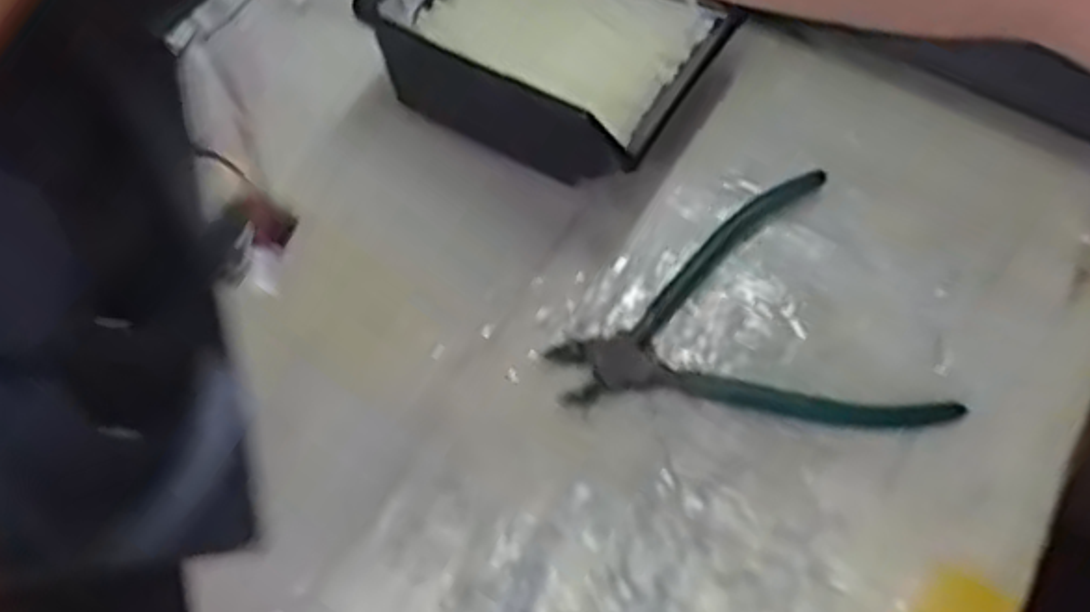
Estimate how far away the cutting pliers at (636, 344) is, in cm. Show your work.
Edge pixels: (565, 403), (960, 403)
Actual size parallel to the image plane ≈ 15.5 cm
Size in the image = 960 - 565 = 395 px
Focal length ≈ 1170 px
Depth = focal length · actual size / size in the image = 1170 · 15.5 / 395 = 45.9 cm
